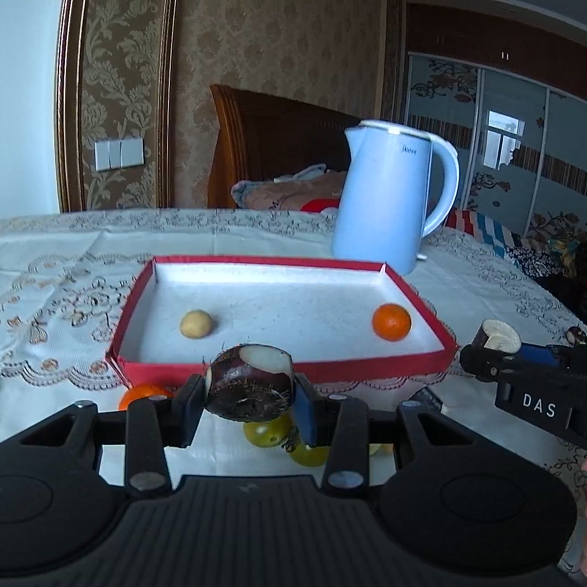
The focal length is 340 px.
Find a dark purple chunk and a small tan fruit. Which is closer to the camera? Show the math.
Dark purple chunk: pixel (251, 379), depth ≈ 12.7 cm
Small tan fruit: pixel (195, 324), depth ≈ 32.0 cm
Depths: 12.7 < 32.0
Answer: dark purple chunk
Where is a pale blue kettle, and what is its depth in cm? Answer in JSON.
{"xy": [385, 199], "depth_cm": 46.3}
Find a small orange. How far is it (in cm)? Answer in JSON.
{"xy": [392, 322], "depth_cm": 33.1}
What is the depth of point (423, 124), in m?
2.957
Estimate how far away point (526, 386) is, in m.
0.125
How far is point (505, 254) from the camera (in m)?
1.048
